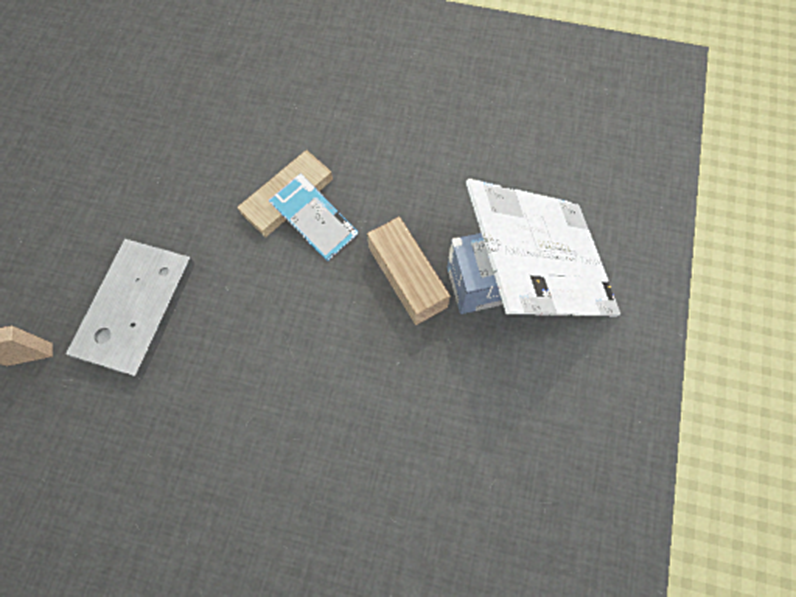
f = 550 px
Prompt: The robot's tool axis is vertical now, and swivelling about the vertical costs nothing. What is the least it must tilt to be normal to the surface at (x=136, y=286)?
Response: 1 degree.

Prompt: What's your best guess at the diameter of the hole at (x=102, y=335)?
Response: 0.016 m.

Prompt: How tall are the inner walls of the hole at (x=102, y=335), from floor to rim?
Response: 0.007 m.

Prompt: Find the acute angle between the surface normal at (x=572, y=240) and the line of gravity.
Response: 37 degrees.

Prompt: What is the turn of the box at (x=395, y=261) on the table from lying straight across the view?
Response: 60 degrees.

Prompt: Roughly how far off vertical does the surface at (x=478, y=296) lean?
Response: 1 degree.

